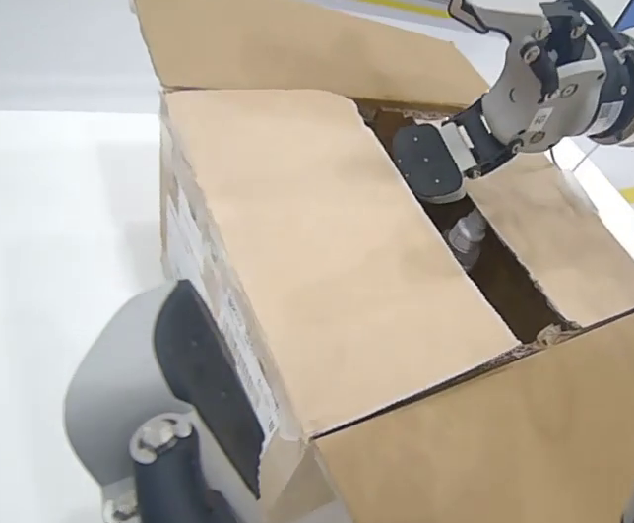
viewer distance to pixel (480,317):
0.250 metres
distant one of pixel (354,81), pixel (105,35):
pixel (105,35)
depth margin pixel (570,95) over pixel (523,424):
0.041 metres
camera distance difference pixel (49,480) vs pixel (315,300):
0.078 metres
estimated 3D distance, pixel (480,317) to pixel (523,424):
0.064 metres
